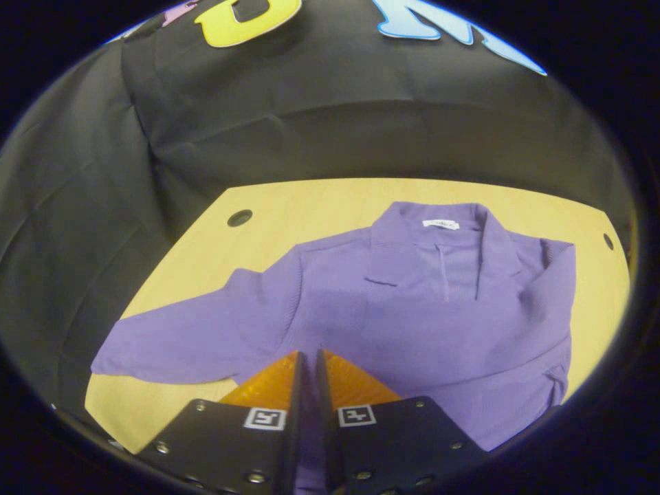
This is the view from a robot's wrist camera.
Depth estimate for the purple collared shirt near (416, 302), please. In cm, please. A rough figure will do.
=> About 19 cm from the camera.
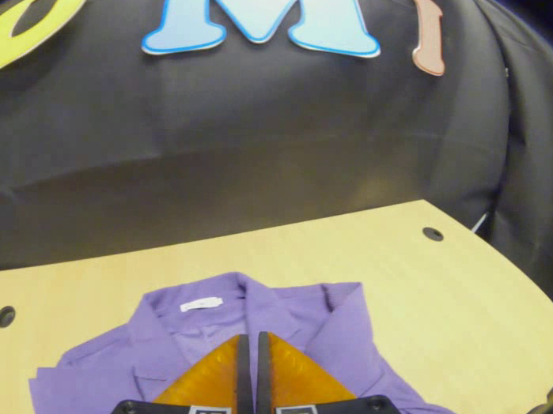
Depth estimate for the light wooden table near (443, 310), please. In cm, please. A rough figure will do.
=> About 29 cm from the camera.
